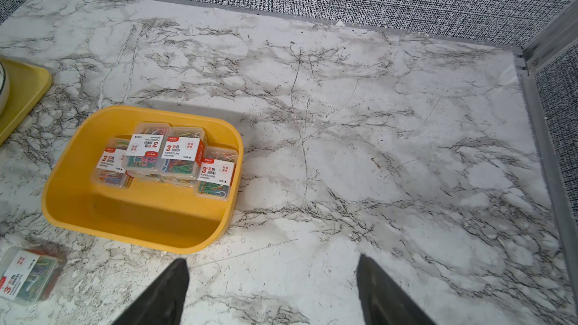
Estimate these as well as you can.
what's the forward distance to the yellow box located at (157, 215) from the fingertips along the gripper's pointing direction
(A) 11.7 centimeters (B) 18.8 centimeters (C) 30.0 centimeters
(B)
What's the sideways correction so the jaws line up with the yellow box located at (157, 215)?
(A) 17.1 centimeters right (B) 17.1 centimeters left
(B)
